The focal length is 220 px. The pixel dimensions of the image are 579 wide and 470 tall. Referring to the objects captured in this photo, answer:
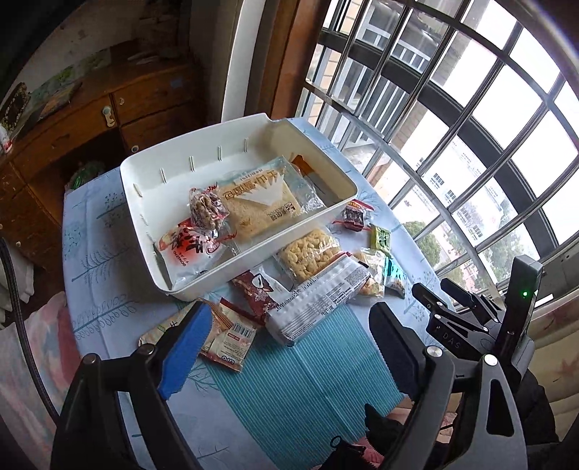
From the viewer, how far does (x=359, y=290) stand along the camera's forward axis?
30.2 cm

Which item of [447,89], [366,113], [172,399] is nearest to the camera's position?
[172,399]

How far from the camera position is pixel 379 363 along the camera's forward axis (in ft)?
0.966

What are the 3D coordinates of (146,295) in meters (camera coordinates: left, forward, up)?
(0.204, 0.269, -0.071)

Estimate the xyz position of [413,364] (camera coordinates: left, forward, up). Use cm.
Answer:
(-4.5, 6.2, -4.3)

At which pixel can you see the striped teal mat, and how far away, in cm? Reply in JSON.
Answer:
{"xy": [286, 391], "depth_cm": 25.4}

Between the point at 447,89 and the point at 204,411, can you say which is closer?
the point at 204,411

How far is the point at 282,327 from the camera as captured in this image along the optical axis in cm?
25.0

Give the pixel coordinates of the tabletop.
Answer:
[94, 260]

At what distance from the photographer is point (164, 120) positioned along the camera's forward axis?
2.187 feet

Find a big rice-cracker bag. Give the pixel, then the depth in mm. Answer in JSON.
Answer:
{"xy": [261, 203], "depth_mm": 303}

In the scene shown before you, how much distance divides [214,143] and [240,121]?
63 mm

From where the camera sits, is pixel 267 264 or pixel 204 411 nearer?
pixel 204 411

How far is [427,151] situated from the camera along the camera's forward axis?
0.399m

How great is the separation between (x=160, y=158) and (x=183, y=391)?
35.7 centimetres

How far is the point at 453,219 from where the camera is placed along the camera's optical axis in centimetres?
40.1

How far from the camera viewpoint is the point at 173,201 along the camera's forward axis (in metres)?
0.345

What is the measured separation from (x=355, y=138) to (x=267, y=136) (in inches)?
12.29

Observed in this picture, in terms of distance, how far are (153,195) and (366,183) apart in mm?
441

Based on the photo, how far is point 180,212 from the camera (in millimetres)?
339
